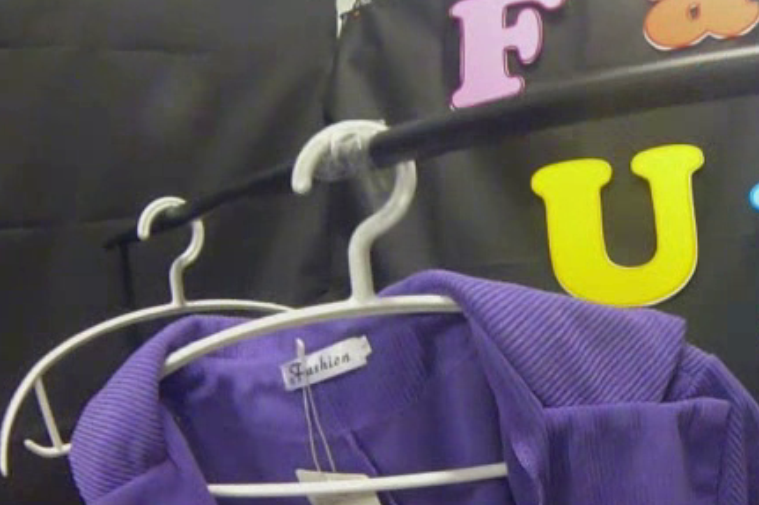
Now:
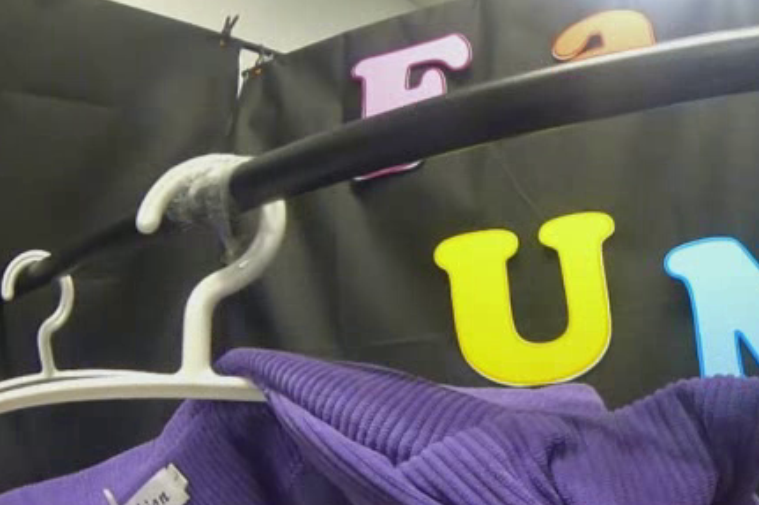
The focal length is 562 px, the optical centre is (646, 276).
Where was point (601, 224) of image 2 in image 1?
[691, 157]
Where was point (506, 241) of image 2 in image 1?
[600, 170]
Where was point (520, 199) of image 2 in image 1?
[614, 132]
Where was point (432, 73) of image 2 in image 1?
[527, 12]
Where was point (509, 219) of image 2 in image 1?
[604, 149]
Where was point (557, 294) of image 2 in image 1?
[647, 222]
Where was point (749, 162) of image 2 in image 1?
out of view
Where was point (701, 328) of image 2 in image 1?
out of view
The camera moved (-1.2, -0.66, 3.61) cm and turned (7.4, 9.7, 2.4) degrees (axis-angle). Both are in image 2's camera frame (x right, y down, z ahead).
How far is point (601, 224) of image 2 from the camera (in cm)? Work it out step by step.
Same point in image 1: (691, 157)
Lens distortion: too large to triangulate
Depth by eye: about 80.1 cm
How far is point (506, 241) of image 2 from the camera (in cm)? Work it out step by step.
Same point in image 1: (600, 170)
Lens distortion: too large to triangulate
Depth by eye: about 79.9 cm
